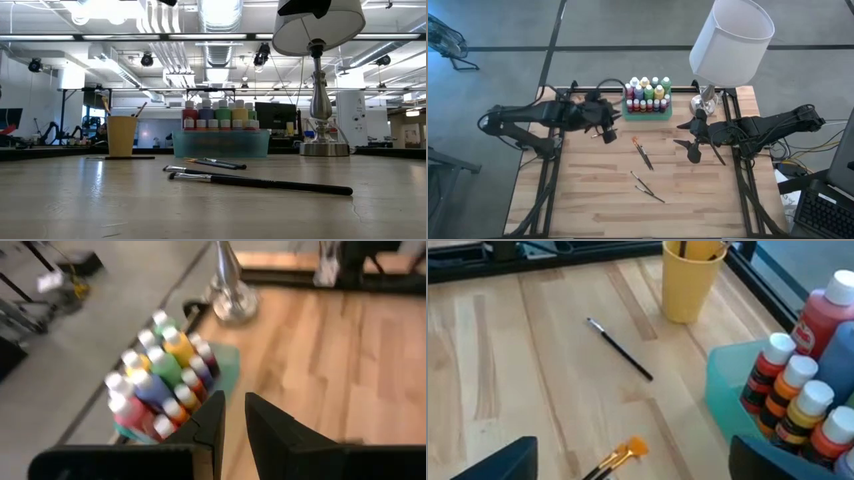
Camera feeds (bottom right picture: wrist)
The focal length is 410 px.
[request] gripper-frame offset to the orange cup at pixel <690, 272>? [cm]
[reply] right 9.7 cm, up 0.9 cm, forward 43.6 cm
